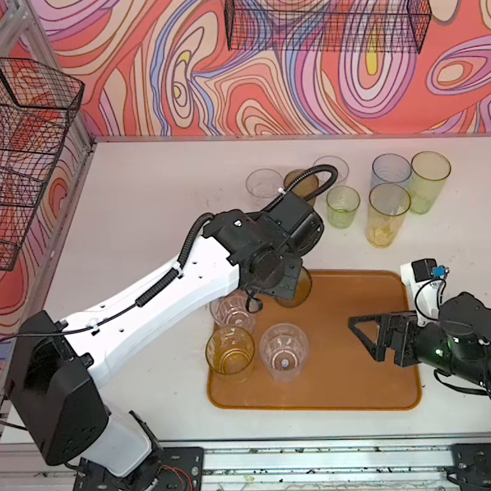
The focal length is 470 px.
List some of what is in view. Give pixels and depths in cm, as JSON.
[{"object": "yellow short plastic glass", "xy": [229, 352], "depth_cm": 87.2}, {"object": "clear faceted glass front", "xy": [284, 346], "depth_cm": 86.1}, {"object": "yellow tall glass", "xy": [387, 213], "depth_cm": 90.9}, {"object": "green tall glass", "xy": [430, 170], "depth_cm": 98.8}, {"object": "bluish clear tall glass", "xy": [389, 167], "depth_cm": 101.7}]
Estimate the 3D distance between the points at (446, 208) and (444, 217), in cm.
2.7
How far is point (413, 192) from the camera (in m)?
1.030
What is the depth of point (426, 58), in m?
1.104
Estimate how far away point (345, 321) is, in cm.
70.1
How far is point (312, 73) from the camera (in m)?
1.134
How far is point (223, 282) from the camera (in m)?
0.517
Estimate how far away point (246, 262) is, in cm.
52.3
